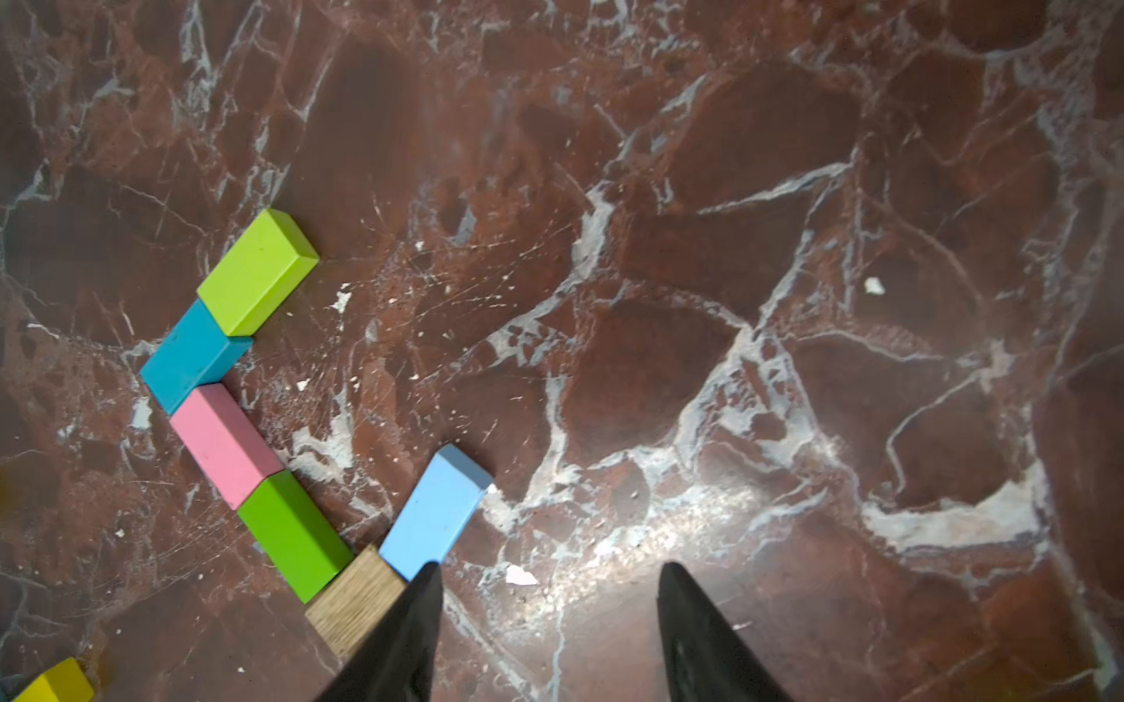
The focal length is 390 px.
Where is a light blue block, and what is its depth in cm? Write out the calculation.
Pixel: (454, 481)
Opposite edges: (399, 573), (469, 458)
Span in the image = sqrt((469 - 399)^2 + (573 - 458)^2) = 135 px
Real span ≈ 6.5 cm
Depth = focal length * real span / span in the image = 390 * 6.5 / 135 = 18.8 cm
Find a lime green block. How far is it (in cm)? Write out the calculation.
Pixel: (271, 257)
Opposite edges: (216, 319), (298, 227)
Span in the image = sqrt((298 - 216)^2 + (319 - 227)^2) = 123 px
Real span ≈ 6.4 cm
Depth = focal length * real span / span in the image = 390 * 6.4 / 123 = 20.3 cm
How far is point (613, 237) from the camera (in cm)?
17.8
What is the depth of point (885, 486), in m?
0.163
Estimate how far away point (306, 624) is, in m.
0.229
